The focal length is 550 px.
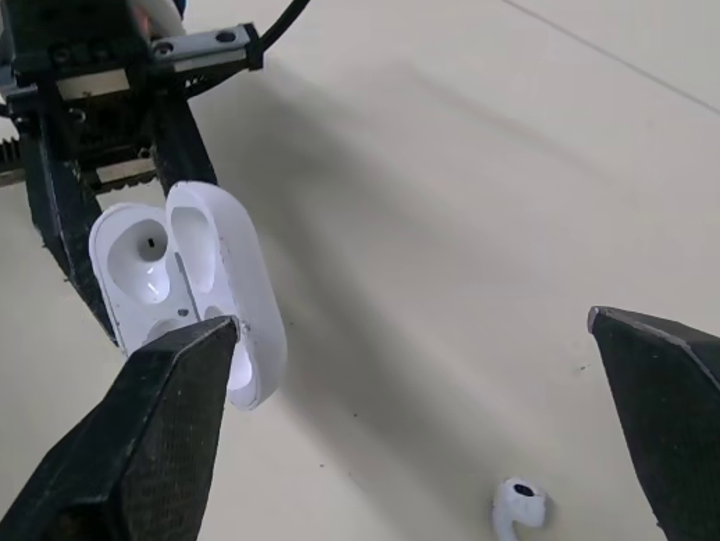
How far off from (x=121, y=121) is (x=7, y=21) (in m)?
0.038

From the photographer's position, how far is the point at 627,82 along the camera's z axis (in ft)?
0.854

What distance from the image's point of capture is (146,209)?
131mm

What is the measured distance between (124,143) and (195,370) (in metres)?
0.114

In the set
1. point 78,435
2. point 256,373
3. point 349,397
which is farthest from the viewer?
point 349,397

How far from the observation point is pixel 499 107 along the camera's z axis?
26.6 centimetres

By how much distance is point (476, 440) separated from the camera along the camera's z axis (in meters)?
0.195

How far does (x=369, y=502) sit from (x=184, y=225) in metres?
0.123

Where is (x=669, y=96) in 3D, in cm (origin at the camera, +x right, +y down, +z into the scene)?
(14.7, -8.2, 25.2)

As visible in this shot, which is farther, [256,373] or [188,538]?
[256,373]

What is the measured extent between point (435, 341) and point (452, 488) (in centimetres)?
5.6

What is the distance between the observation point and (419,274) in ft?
0.757

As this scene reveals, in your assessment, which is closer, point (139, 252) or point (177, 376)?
point (177, 376)

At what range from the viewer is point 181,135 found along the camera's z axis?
16.6 cm

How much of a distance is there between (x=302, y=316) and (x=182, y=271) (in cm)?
10.6

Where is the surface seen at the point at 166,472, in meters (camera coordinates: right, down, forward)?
(-0.024, 0.025, 0.068)

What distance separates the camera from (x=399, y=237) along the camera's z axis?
240 mm

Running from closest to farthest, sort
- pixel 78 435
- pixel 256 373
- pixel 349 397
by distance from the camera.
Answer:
pixel 78 435
pixel 256 373
pixel 349 397

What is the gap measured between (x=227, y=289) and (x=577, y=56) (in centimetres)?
24.1

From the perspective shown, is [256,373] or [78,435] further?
[256,373]

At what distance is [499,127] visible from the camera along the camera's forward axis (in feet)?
0.855

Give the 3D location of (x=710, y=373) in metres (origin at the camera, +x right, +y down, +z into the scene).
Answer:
(0.045, 0.013, 0.067)

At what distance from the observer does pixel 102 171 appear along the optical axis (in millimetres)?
173
